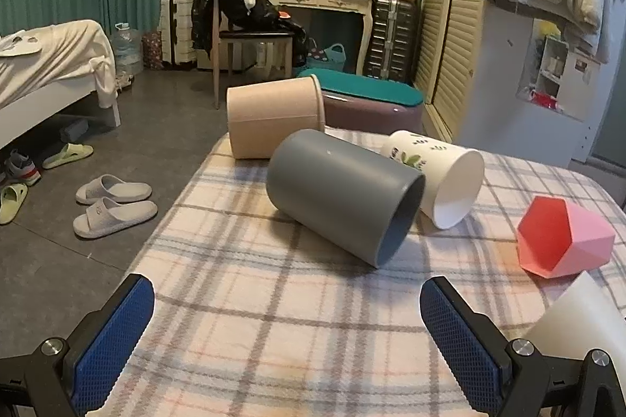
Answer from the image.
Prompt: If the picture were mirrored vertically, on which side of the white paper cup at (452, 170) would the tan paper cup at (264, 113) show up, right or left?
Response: Left

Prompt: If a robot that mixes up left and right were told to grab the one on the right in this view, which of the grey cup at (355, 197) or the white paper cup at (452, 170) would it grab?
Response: The grey cup

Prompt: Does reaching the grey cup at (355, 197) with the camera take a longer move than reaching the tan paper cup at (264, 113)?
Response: No

